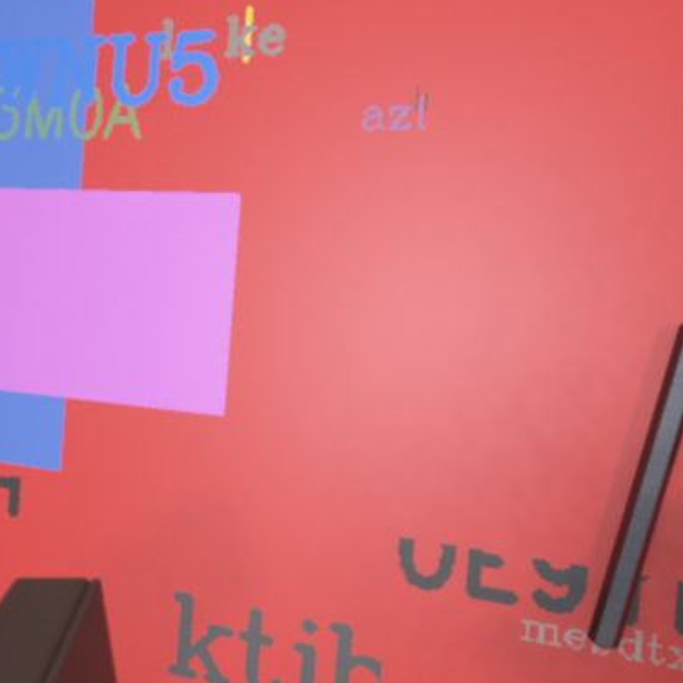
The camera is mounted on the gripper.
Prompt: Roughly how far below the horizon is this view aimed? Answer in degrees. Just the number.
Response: 73

